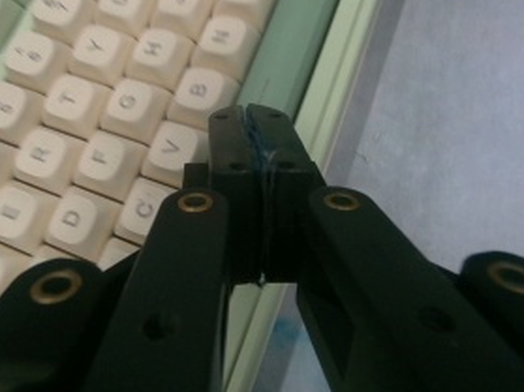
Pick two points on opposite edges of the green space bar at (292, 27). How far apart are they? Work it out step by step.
Actual size ≈ 1.7 cm
Endpoints: (271, 19), (323, 40)
Size in pixels = √((323 − 271)² + (40 − 19)²) = 56 px
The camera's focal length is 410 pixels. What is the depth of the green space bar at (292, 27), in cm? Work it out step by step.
Distance = focal length × actual size / size in pixels = 410 × 1.7 / 56 = 12.4 cm
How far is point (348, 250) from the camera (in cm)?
6.5
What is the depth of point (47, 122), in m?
0.126
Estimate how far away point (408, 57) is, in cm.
14.2
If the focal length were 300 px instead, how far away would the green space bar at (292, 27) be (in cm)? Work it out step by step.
Distance = focal length × actual size / size in pixels = 300 × 1.7 / 56 = 9.1 cm
